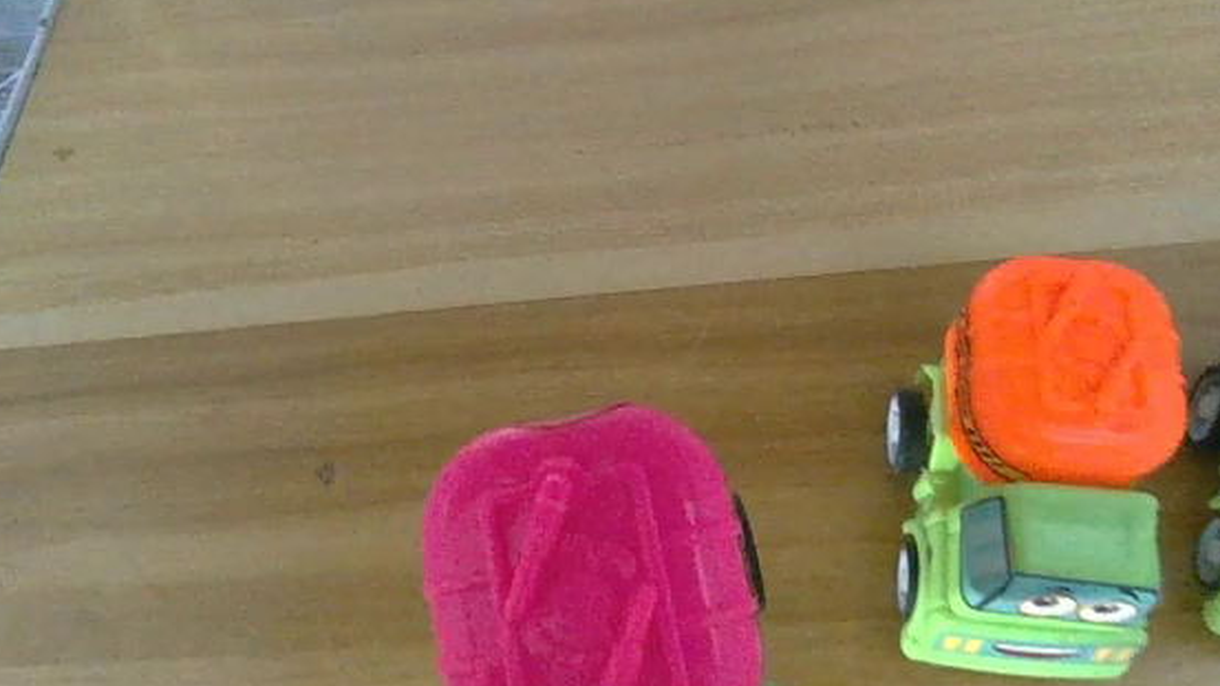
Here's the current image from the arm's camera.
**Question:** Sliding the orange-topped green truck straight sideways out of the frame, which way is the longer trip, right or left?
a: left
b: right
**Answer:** a

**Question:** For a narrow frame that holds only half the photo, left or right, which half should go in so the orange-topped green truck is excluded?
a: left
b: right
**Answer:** a

